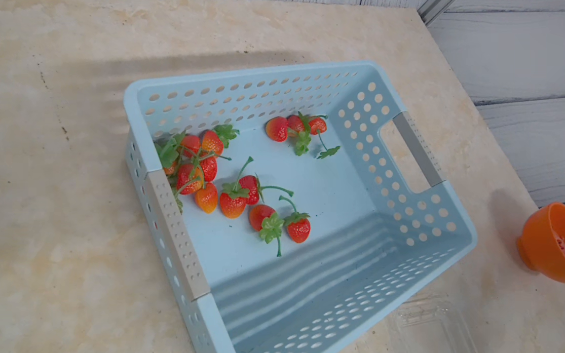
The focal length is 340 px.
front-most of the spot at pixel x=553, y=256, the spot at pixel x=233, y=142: the spot at pixel x=233, y=142
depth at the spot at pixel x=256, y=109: 34 cm
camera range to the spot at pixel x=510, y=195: 64 cm
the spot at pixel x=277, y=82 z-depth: 32 cm
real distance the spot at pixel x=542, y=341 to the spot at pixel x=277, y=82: 49 cm
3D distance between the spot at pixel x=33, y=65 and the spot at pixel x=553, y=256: 65 cm
